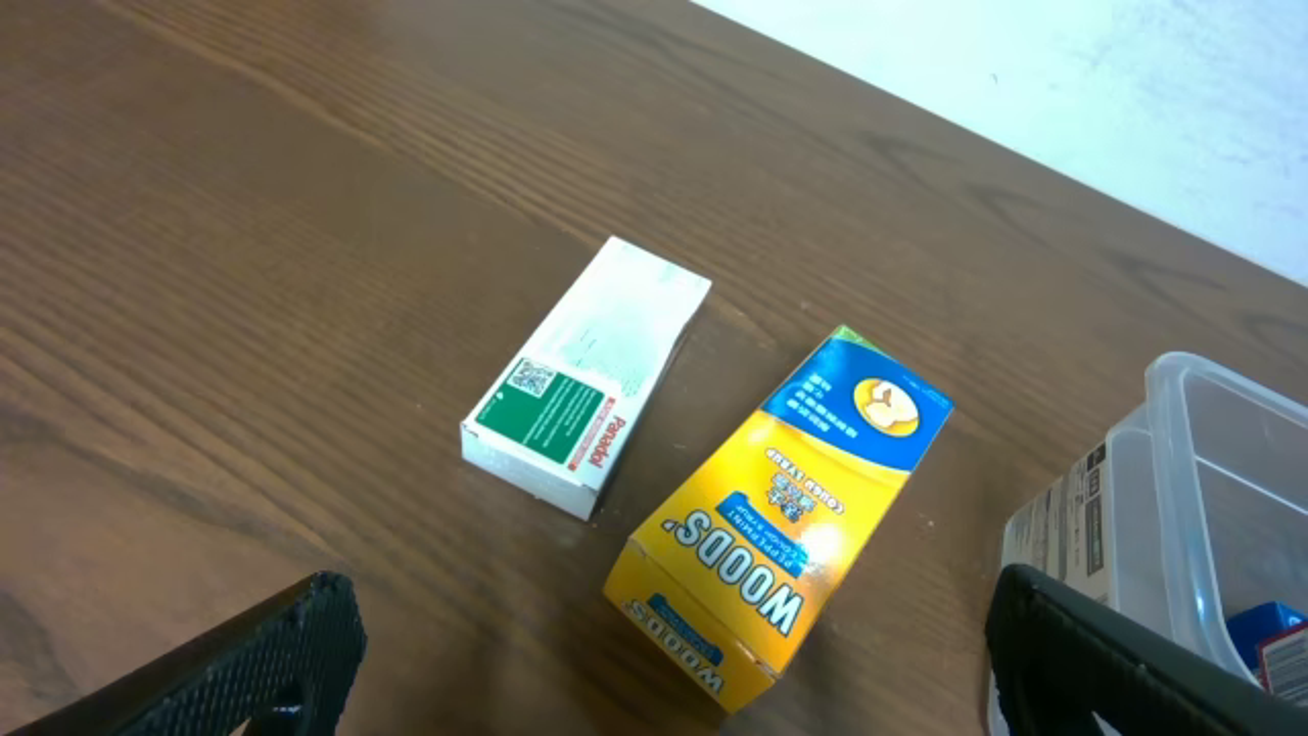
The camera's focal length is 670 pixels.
Where along the depth axis is the container at (1192, 473), counting from the camera?
Options: 12.0 centimeters | 18.6 centimeters
=> 18.6 centimeters
Where along the depth axis is the yellow box, counting from the camera?
Options: 33.2 centimeters | 19.8 centimeters | 11.8 centimeters | 7.0 centimeters
=> 19.8 centimeters
Is the yellow box more than 10 centimeters in width?
Options: Yes | No
=> No
What distance is there between the yellow box at (738, 559) and the container at (1192, 473)?
Options: 25.3 centimeters | 13.1 centimeters
=> 13.1 centimeters
